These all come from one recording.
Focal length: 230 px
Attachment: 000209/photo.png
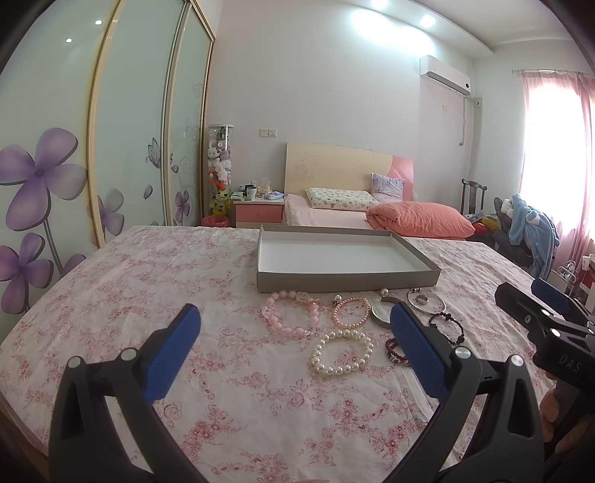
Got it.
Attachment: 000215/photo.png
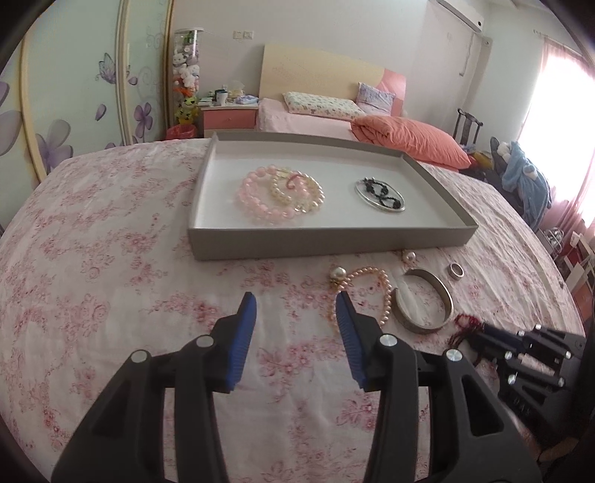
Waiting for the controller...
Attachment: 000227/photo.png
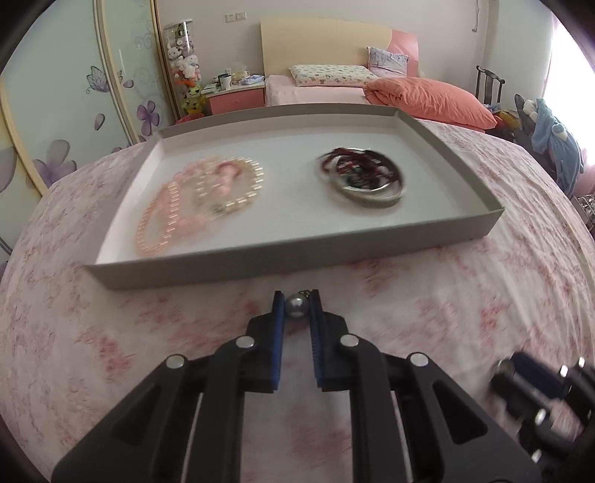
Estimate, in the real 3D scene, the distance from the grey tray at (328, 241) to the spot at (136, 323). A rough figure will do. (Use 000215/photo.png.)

16 centimetres

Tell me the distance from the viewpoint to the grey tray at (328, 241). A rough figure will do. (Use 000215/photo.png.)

19 centimetres

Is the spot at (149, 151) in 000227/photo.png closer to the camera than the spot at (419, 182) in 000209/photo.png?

yep

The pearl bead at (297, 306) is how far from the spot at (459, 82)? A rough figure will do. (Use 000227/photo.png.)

316 centimetres

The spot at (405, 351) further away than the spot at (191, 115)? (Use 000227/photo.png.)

nope

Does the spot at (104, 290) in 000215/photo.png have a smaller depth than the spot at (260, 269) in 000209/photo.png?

yep

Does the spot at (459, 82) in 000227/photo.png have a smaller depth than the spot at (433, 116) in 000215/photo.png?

yep

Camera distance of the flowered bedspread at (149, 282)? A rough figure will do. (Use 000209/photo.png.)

31 centimetres

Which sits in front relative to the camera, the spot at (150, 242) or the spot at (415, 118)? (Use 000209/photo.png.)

the spot at (150, 242)

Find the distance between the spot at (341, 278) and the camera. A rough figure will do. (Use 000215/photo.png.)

18 centimetres

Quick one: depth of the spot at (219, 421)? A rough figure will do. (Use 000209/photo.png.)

14 centimetres

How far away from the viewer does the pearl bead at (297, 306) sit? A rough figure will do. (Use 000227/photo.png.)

12 centimetres

